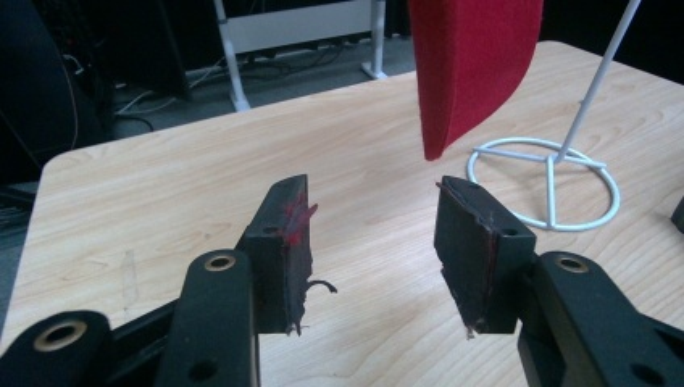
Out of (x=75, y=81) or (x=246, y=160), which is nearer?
(x=246, y=160)

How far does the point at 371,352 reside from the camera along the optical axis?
8.76 inches

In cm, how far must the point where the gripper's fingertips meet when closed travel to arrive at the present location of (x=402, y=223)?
20.0

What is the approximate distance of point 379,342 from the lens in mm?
227

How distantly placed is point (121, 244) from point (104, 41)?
172.0cm

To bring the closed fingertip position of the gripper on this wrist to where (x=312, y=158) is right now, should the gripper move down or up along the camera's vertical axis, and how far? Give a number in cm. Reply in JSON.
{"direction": "up", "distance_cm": 4.0}

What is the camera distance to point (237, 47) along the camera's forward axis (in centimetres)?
155.3

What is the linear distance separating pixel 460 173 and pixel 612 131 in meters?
0.212

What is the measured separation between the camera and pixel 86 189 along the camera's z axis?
0.345 m

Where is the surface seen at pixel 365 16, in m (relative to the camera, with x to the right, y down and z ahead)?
(0.111, -0.845, 1.665)

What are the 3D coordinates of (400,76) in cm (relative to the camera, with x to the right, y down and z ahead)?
(8.8, -17.7, 52.7)

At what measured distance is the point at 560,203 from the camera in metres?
0.319

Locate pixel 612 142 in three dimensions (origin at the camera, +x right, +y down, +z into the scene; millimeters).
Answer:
(305, -58, 392)

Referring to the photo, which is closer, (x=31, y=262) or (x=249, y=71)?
(x=31, y=262)

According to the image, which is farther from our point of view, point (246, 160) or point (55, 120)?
point (55, 120)

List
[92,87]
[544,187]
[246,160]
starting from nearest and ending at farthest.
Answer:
[544,187] < [246,160] < [92,87]

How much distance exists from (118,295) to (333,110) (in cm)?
31.0

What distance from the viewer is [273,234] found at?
0.243 feet

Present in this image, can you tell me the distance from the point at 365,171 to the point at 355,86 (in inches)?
7.75

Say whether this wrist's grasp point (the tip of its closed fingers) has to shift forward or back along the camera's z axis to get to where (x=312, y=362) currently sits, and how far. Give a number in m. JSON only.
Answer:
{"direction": "forward", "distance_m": 0.107}

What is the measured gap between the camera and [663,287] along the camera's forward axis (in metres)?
0.253

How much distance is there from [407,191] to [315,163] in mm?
101

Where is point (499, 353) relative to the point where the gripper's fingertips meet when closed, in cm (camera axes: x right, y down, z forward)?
(9.0, 9.9, 10.8)

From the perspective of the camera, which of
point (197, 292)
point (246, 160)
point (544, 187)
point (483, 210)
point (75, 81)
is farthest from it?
point (75, 81)

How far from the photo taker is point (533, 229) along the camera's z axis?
29.6cm

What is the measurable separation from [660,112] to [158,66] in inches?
64.00

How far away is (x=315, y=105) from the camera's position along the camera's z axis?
1.521ft
